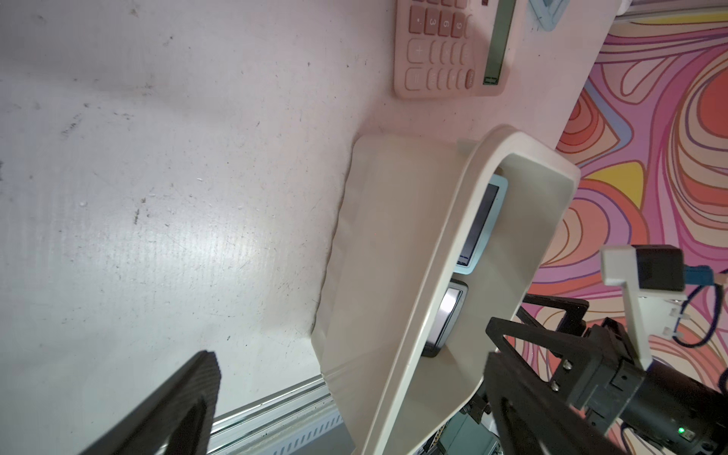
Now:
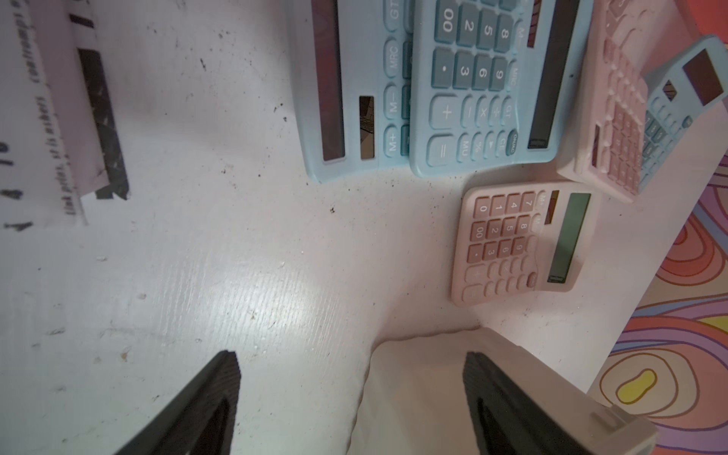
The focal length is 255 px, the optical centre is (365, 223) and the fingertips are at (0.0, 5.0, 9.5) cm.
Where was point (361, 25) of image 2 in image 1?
out of view
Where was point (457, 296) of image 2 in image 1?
[401, 81]
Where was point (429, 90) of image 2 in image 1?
out of view
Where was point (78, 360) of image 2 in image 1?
out of view
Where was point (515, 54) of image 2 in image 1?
out of view
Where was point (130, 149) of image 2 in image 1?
out of view
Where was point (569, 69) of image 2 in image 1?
out of view
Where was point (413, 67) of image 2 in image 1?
out of view
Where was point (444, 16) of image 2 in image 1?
out of view
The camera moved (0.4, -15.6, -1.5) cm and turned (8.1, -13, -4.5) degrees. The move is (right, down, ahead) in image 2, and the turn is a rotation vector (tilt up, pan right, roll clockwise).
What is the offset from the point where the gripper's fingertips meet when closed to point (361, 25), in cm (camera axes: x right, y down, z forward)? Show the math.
Match in image 1: out of view, so can't triangulate
Estimated depth ~ 12.5 cm
Right of the camera ~ -0.2 cm
Down from the camera ~ -9.1 cm
Offset = (right, down, depth) - fingertips = (-0.2, -9.1, 12.5) - (0.0, 5.0, 9.5) = (-0.2, -14.1, 3.0) cm
Would the fingertips close on that exact spot? no
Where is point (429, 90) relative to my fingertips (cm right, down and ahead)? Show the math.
Match in image 1: out of view, so can't triangulate
Estimated depth ~ 14.8 cm
Right of the camera ~ 3.7 cm
Down from the camera ~ -7.2 cm
Offset = (right, down, depth) - fingertips = (3.7, -7.2, 14.8) - (0.0, 5.0, 9.5) = (3.7, -12.2, 5.3) cm
Would the fingertips close on that exact spot? no
